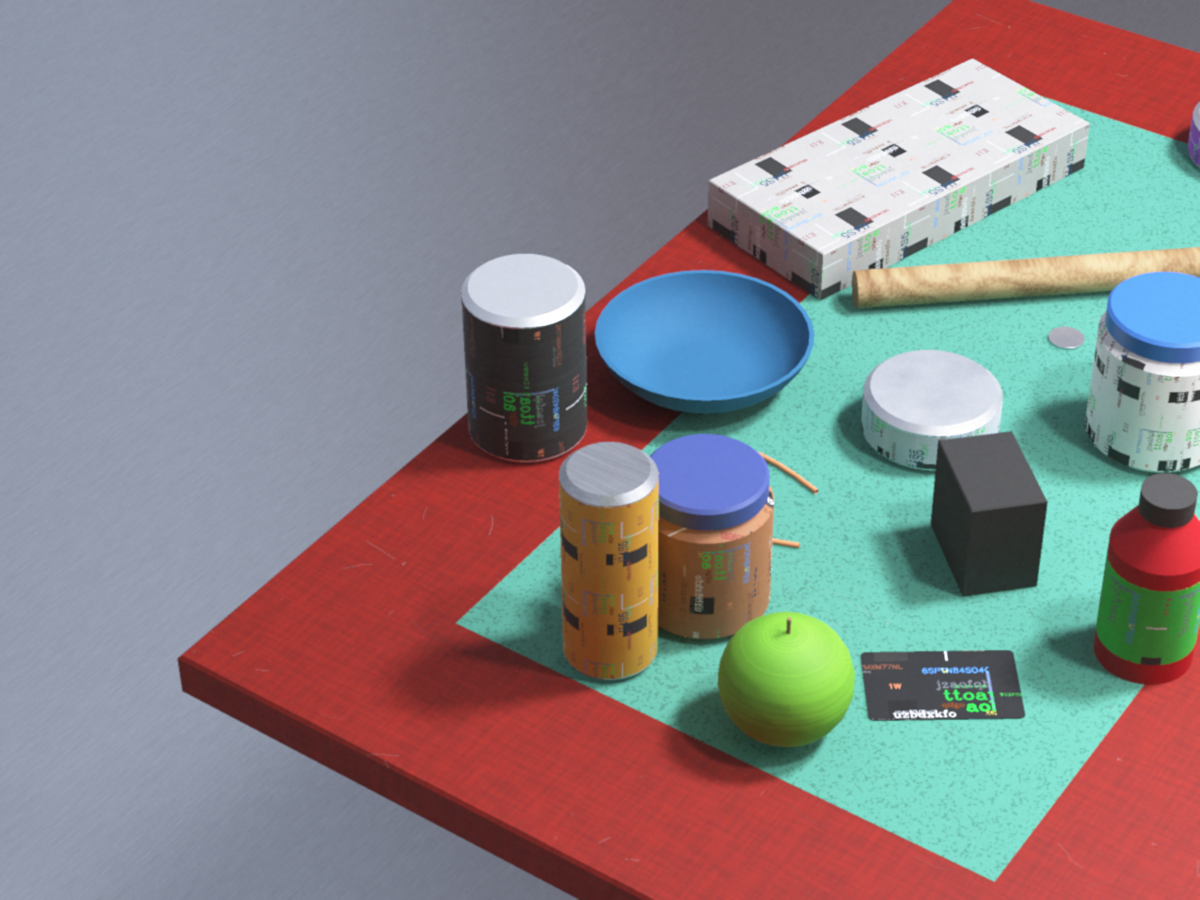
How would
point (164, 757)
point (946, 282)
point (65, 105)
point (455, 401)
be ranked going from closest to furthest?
point (946, 282) < point (164, 757) < point (455, 401) < point (65, 105)

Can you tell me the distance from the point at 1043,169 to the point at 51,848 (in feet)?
3.529

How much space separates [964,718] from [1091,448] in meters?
0.256

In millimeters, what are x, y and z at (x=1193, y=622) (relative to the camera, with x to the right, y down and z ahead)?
(324, 94, 1431)

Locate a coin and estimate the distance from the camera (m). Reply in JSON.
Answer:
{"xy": [1066, 338], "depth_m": 1.697}

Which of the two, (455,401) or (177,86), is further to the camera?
(177,86)

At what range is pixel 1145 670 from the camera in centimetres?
144.3

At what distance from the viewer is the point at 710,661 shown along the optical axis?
1467 mm

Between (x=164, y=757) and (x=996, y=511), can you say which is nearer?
(x=996, y=511)

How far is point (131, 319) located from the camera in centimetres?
292.0

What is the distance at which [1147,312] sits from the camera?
155.4 cm

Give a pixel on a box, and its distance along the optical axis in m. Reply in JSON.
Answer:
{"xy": [896, 177], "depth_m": 1.780}

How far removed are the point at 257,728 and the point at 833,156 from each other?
1.981ft

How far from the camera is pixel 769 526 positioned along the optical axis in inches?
57.15

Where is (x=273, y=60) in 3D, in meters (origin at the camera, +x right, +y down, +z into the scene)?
(-0.419, -0.499, 3.356)

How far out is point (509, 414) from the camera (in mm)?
1579

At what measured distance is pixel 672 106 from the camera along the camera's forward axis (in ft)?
10.693

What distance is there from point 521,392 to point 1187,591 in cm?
41.1

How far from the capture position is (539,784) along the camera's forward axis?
139.5 centimetres
